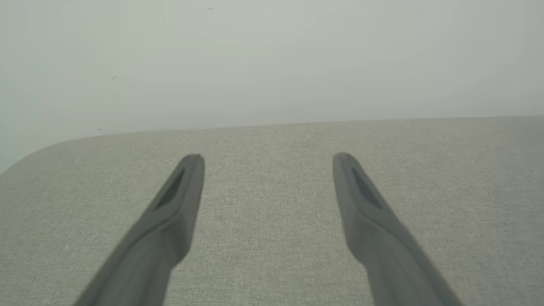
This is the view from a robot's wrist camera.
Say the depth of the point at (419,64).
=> 62.7 cm.
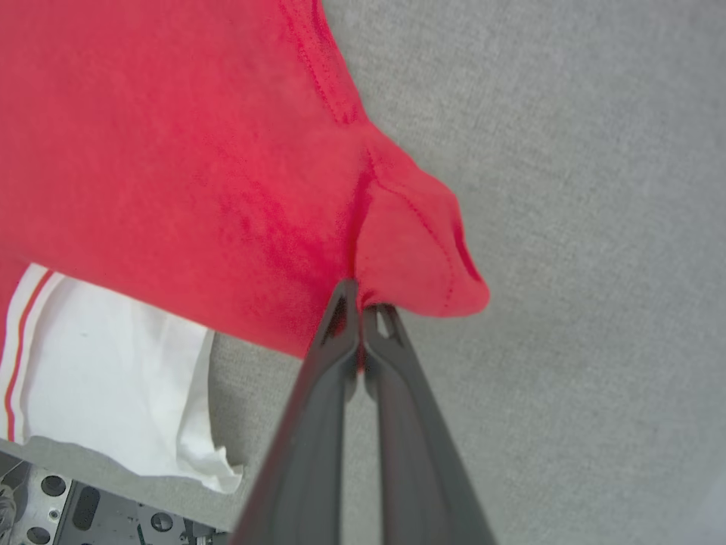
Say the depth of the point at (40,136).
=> 15.2 cm.
